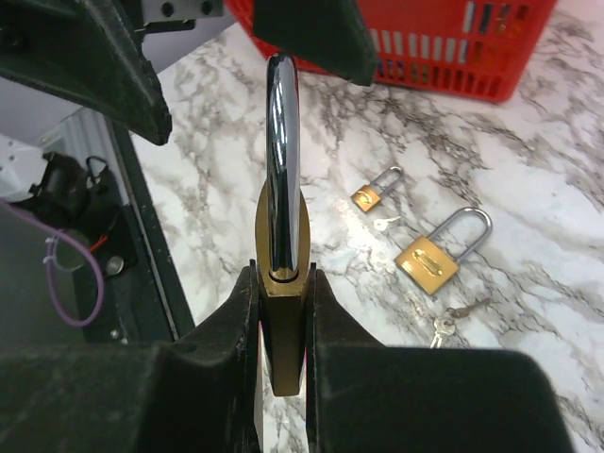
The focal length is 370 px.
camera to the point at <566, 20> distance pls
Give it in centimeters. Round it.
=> 50
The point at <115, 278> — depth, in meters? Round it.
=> 0.55
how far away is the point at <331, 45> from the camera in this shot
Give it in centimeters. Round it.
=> 15
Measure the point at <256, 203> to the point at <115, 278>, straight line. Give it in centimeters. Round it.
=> 24
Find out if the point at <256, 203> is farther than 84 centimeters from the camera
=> No.
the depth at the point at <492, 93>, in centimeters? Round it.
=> 46
